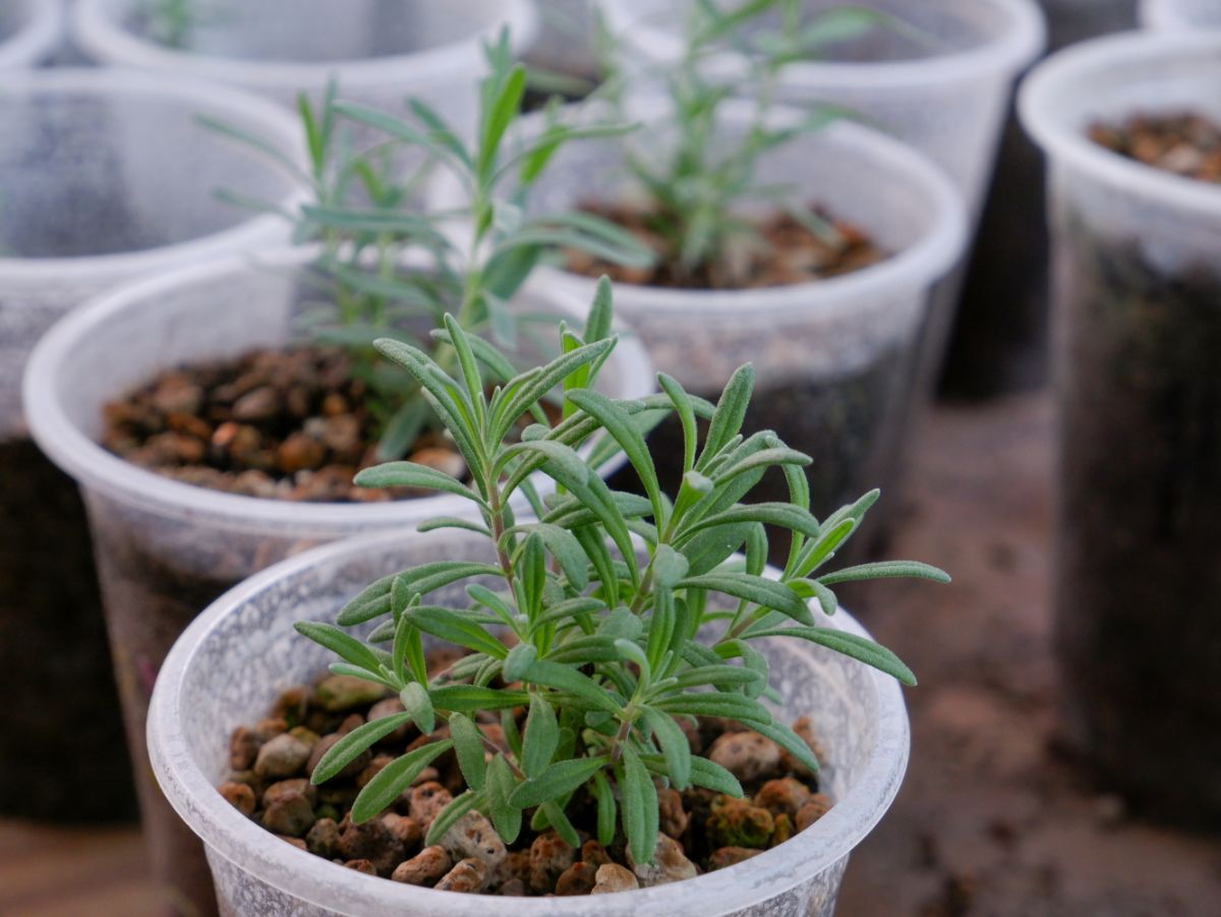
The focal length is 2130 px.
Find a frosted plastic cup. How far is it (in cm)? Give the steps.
Pixel: (798, 324)
Edge pixels: (530, 122), (908, 390)
Apparent size = sqrt((908 - 530)**2 + (390 - 122)**2) = 463 px
Actual size ~ 9.1 cm
Depth = focal length * actual size / apparent size = 2130 * 9.1 / 463 = 41.9 cm
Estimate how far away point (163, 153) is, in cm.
45.6
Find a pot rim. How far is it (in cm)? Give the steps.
Pixel: (213, 501)
Edge pixels: (26, 413), (647, 393)
Apparent size = sqrt((647 - 26)**2 + (413 - 393)**2) = 621 px
Actual size ~ 9.5 cm
Depth = focal length * actual size / apparent size = 2130 * 9.5 / 621 = 32.6 cm
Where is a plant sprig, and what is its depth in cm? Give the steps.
Pixel: (591, 596)
Edge pixels: (356, 806), (776, 440)
Apparent size = sqrt((776 - 356)**2 + (806 - 440)**2) = 557 px
Actual size ~ 6.9 cm
Depth = focal length * actual size / apparent size = 2130 * 6.9 / 557 = 26.4 cm
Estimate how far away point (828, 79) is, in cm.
49.4
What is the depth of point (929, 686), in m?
0.524
